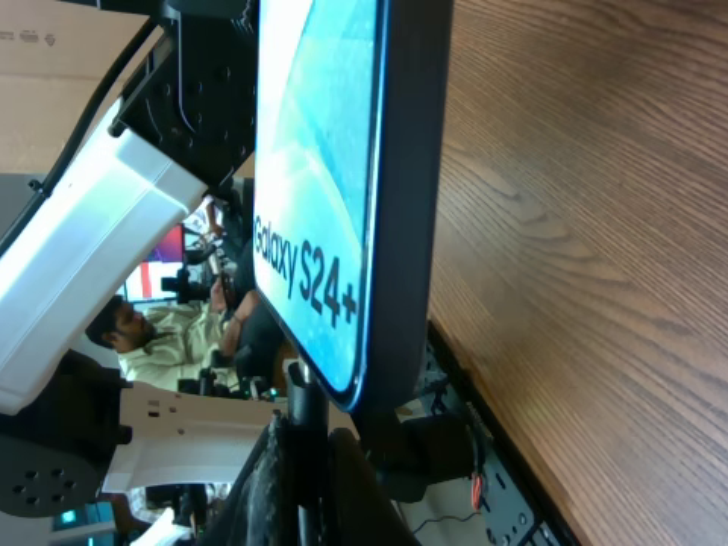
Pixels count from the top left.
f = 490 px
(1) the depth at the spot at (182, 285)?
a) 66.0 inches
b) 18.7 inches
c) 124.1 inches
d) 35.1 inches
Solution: c)
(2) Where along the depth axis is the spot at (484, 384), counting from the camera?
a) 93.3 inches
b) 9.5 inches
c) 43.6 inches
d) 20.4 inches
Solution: d)
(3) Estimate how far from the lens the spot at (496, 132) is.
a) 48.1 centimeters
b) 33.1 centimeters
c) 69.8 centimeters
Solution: a)
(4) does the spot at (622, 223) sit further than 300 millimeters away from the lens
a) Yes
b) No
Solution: a)
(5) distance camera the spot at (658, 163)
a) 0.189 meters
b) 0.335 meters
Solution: b)
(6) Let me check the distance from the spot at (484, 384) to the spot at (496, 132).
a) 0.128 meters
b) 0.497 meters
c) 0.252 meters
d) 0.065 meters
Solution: c)
